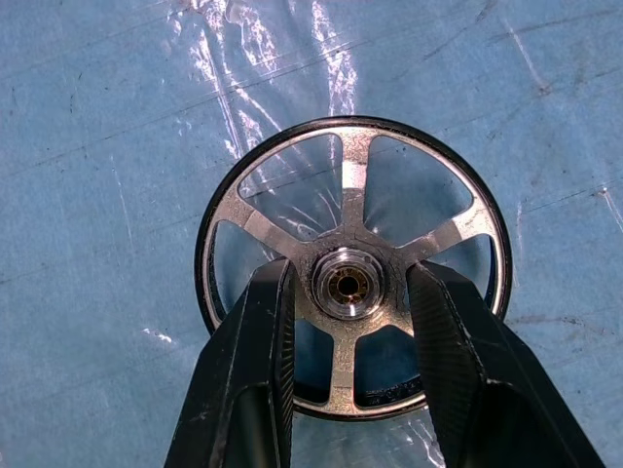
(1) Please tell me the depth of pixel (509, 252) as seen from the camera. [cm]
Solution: About 9.5 cm.
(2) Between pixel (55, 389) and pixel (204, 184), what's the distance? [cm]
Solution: About 8.1 cm.
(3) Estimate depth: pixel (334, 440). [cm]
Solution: About 11.5 cm.
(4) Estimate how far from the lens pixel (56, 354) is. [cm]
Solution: About 12.2 cm.
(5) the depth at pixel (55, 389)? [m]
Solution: About 0.121 m.
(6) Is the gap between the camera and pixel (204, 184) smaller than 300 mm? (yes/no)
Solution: Yes.
